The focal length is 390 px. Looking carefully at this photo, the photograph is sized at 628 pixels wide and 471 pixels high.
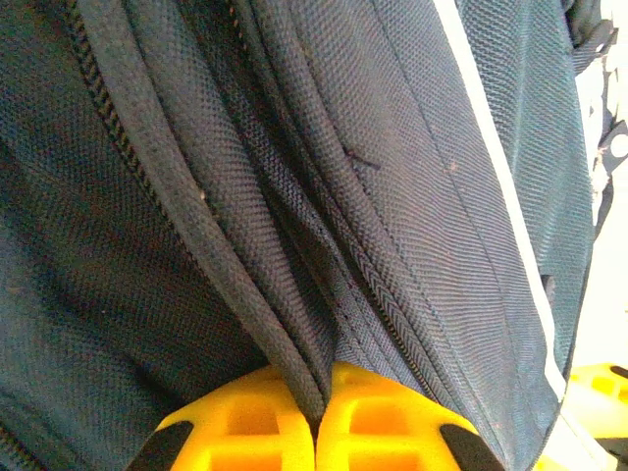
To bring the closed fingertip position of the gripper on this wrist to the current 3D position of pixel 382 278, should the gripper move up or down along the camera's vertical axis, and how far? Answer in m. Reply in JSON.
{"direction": "up", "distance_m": 0.026}

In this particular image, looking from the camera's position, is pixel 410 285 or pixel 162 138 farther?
pixel 410 285

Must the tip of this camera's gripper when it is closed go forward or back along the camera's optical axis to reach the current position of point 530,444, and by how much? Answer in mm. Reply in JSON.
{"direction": "forward", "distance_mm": 66}

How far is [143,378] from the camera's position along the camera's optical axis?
0.08 metres

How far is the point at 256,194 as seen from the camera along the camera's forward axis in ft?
0.21

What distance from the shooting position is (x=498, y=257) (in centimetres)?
11.5

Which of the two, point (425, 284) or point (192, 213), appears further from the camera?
point (425, 284)

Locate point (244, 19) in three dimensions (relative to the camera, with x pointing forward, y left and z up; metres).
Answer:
(0.058, 0.010, 0.033)

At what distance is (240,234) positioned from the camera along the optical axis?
0.207 feet

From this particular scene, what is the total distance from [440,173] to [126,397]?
0.276ft

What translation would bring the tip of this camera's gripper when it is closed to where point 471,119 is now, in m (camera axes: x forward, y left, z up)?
(0.006, -0.040, 0.065)

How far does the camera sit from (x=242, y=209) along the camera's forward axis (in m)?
0.06

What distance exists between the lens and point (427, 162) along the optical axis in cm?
8.8

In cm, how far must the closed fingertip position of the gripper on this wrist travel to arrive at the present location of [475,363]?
4.6

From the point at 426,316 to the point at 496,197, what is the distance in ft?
0.15

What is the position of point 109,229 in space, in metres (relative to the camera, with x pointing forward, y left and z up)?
(0.070, 0.037, 0.002)

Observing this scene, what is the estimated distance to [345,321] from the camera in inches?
3.23

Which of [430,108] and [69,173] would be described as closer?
[69,173]

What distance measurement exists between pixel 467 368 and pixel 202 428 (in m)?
0.07

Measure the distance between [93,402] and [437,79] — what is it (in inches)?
3.93

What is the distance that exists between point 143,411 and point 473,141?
0.327ft

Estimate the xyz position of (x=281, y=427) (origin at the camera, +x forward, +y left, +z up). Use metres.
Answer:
(0.063, 0.005, -0.031)

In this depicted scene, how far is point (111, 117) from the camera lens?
0.06 metres

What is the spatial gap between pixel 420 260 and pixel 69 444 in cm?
8.0

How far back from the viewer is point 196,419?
0.212 ft
